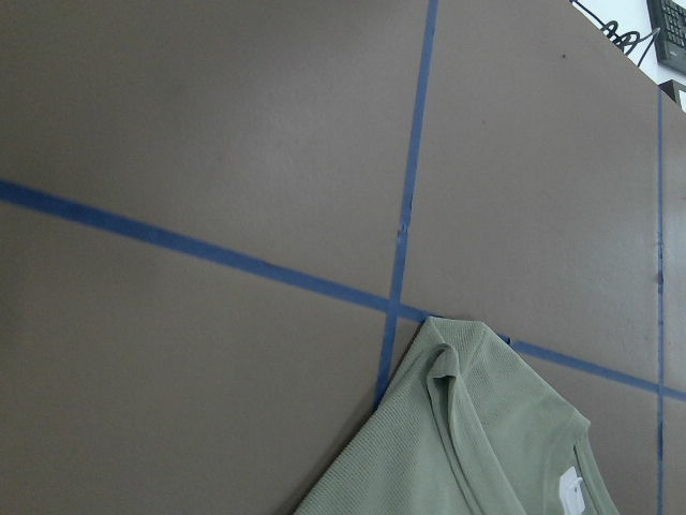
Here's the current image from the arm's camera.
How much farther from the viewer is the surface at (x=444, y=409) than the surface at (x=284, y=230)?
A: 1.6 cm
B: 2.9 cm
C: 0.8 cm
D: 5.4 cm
D
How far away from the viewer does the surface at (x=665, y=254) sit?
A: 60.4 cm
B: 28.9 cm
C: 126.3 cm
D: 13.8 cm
A
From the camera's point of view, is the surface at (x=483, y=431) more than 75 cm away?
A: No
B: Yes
A
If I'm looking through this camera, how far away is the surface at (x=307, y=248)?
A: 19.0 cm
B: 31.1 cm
B
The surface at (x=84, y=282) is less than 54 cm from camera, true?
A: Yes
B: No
A
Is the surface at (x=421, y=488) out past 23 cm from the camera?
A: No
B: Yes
B
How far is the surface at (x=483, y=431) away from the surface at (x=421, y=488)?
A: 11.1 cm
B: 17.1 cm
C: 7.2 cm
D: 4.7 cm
C
